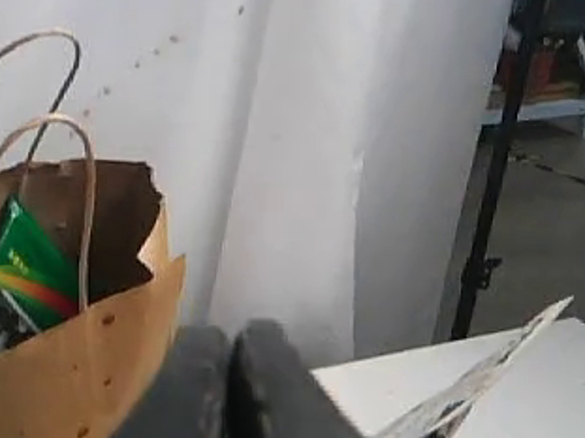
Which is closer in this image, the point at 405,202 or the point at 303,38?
the point at 303,38

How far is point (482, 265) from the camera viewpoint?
4.263 ft

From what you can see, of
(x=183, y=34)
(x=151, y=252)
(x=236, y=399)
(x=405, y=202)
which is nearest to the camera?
(x=236, y=399)

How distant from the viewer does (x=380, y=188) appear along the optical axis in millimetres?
1062

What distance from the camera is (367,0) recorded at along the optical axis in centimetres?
90.0

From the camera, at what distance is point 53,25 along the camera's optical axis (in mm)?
814

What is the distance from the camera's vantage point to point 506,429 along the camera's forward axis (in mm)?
858

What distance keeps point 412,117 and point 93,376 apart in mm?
657

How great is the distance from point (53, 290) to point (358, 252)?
1.745ft

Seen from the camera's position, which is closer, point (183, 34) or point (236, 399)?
point (236, 399)

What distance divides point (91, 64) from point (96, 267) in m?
0.277

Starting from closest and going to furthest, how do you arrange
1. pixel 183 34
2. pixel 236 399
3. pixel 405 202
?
pixel 236 399 → pixel 183 34 → pixel 405 202

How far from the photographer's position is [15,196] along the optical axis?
23.23 inches

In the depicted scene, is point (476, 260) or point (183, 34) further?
point (476, 260)

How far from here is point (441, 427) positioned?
623mm

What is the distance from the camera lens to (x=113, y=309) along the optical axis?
0.473 metres

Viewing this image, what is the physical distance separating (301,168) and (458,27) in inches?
9.88

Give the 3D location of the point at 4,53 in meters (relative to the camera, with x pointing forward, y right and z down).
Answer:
(0.785, -0.250, -0.144)

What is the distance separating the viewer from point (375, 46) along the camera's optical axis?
93.0 cm

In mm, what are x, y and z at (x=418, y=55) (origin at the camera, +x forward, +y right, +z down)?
(1016, 137, -179)

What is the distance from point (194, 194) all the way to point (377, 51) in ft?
0.791

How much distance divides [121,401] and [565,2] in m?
1.146

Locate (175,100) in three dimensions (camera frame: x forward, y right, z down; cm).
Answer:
(91.7, -11.7, -11.9)
